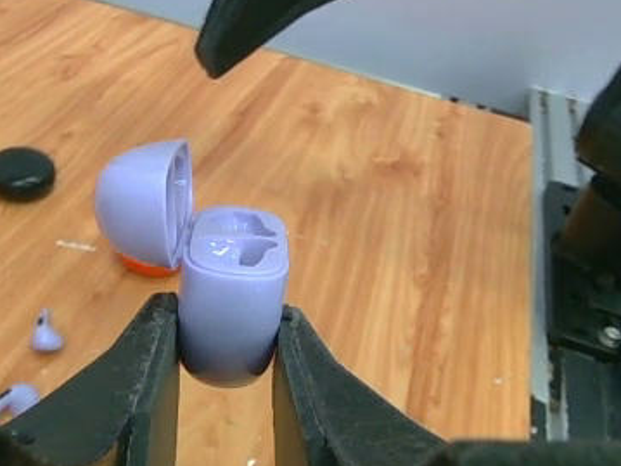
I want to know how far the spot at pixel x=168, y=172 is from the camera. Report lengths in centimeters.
12.5
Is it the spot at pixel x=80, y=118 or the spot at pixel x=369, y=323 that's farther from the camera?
spot at pixel x=80, y=118
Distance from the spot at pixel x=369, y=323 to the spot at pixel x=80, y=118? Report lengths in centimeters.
29.7
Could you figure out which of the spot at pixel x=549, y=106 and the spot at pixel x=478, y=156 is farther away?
spot at pixel x=549, y=106
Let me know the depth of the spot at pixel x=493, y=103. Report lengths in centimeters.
80.3
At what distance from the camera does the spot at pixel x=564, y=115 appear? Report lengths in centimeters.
74.3
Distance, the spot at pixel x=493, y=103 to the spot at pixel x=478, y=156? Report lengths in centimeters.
19.7
